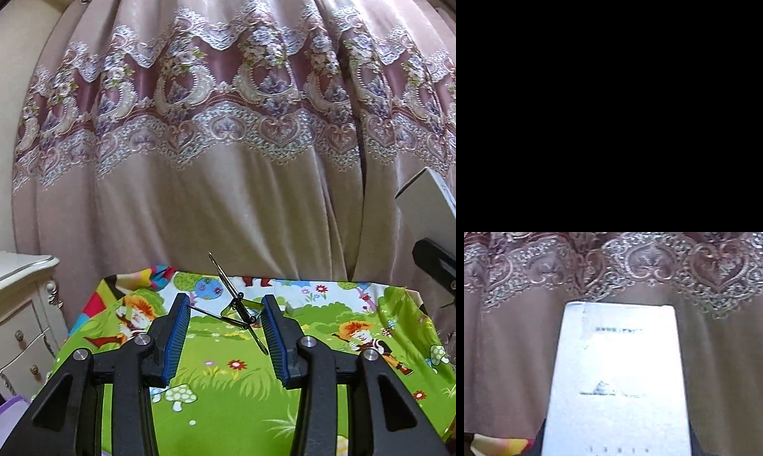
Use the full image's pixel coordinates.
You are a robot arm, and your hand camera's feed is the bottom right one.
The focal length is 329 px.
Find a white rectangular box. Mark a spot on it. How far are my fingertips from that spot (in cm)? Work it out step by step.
Where the fingertips would meet: pixel (619, 433), depth: about 12.9 cm
White rectangular box: pixel (615, 430), depth: about 8.9 cm
Forward = object depth - fingertip depth = 8.9 - 12.9 = -4.0 cm
Right of the fingertips: about -0.1 cm
Down from the fingertips: about -1.2 cm
Straight-line distance = sqrt(forward^2 + right^2 + down^2) = sqrt((-4.0)^2 + (-0.1)^2 + (-1.2)^2) = 4.2 cm
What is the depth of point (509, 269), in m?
0.790
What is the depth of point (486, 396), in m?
0.793
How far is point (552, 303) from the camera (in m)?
0.838
